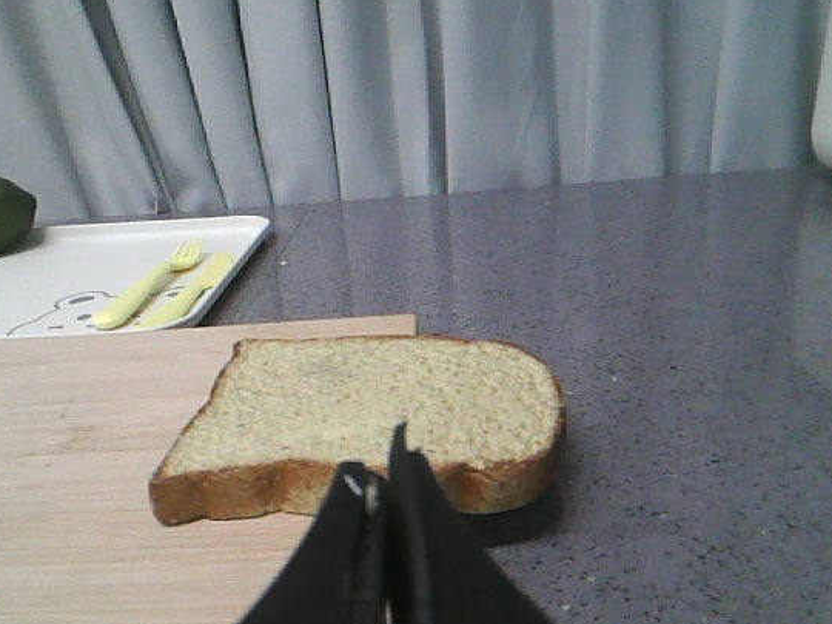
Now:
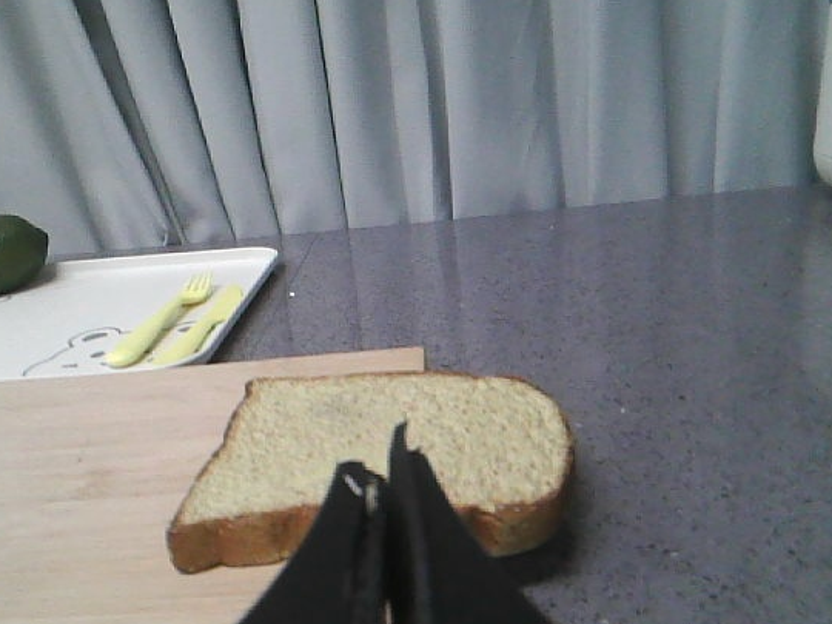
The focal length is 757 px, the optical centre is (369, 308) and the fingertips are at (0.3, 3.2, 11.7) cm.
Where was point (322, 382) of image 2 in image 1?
[312, 344]
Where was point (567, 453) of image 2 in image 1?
[558, 415]
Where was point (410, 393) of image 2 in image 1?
[401, 356]
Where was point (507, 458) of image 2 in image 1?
[498, 418]
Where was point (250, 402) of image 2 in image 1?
[238, 362]
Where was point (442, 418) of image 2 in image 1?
[433, 379]
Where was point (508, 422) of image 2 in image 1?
[500, 384]
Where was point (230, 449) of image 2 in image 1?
[216, 405]
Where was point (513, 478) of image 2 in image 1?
[503, 437]
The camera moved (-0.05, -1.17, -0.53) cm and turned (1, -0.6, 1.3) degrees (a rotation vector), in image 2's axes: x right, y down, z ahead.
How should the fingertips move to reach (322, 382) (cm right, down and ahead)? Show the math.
Same point in image 1: (312, 344)
Lens distortion: small
Corrected for the turn = (312, 344) rotated by (-1, 0.6, -1.3) degrees = (321, 358)
Disparity in y = 358 - 382 = -24 px
Pixels from centre = 358 - 308 = 50 px
Depth = (focal length * move down - pixels from centre * move ahead) / disparity = (757 * (-1.17) - 50 * (-0.53)) / (-24) = (-885.69 - (-26.5)) / (-24) = -859.19 / (-24) = 35.8 cm
Right of the camera = (x - centre x) * depth / focal length = (322 - 369) * 35.8 / 757 = -2.2 cm
Down from the camera = (y - centre y) * depth / focal length = (382 - 308) * 35.8 / 757 = 3.5 cm
From the fingertips = (right, down, depth) - fingertips = (-2.2, 3.5, 35.8) - (0.3, 3.2, 11.7) = (-2.5, 0.3, 24.1) cm
Between the fingers? no
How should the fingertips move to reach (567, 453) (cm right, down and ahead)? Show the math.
Same point in image 1: (558, 415)
Lens distortion: small
Corrected for the turn = (558, 415) rotated by (-1, 0.6, -1.3) degrees = (569, 424)
Disparity in y = 424 - 453 = -29 px
Pixels from centre = 424 - 308 = 116 px
Depth = (focal length * move down - pixels from centre * move ahead) / disparity = (757 * (-1.17) - 116 * (-0.53)) / (-29) = (-885.69 - (-61.48)) / (-29) = -824.21 / (-29) = 28.4 cm
Right of the camera = (x - centre x) * depth / focal length = (567 - 369) * 28.4 / 757 = 7.4 cm
Down from the camera = (y - centre y) * depth / focal length = (453 - 308) * 28.4 / 757 = 5.4 cm
From the fingertips = (right, down, depth) - fingertips = (7.4, 5.4, 28.4) - (0.3, 3.2, 11.7) = (7.1, 2.2, 16.7) cm
Between the fingers? no
